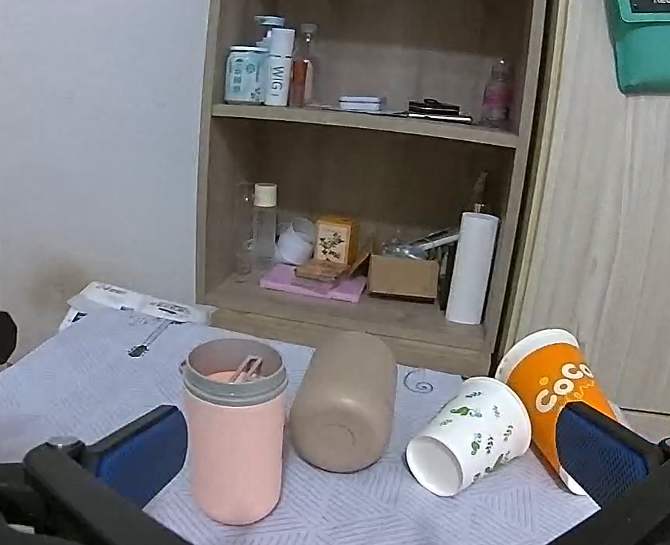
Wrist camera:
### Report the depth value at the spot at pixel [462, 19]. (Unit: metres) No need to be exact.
~0.98 metres.

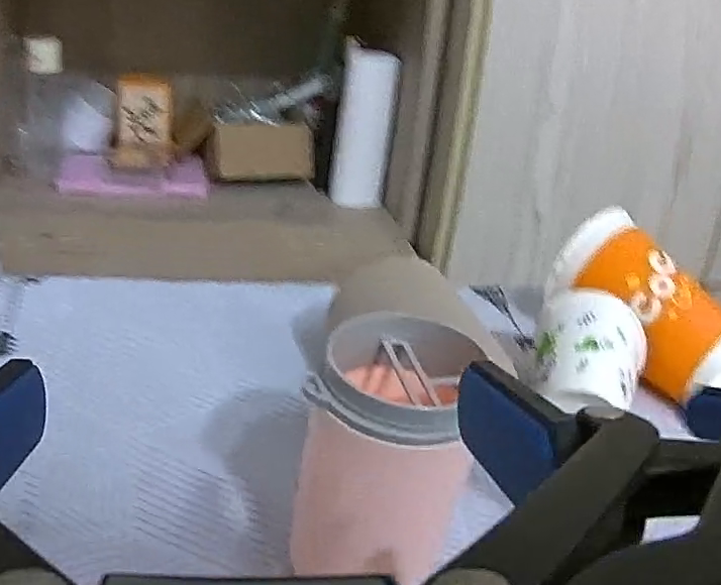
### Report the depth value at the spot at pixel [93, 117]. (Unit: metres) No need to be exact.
~0.88 metres.

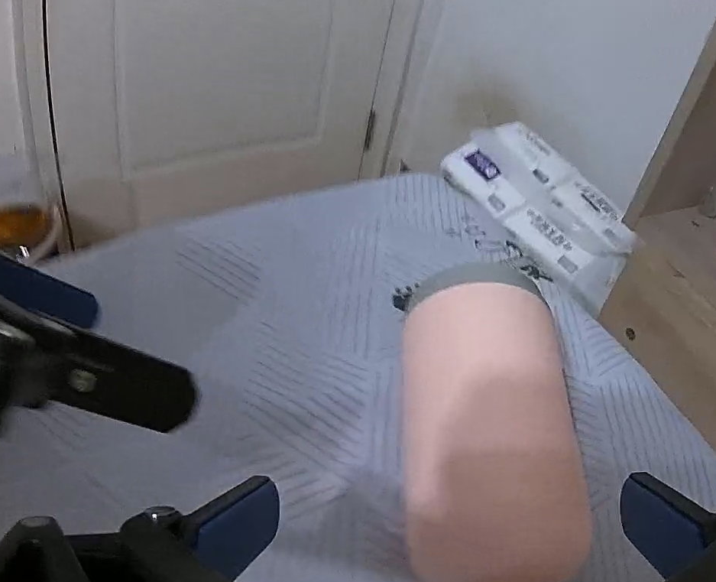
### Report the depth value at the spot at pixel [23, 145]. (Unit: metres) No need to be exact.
~0.99 metres.

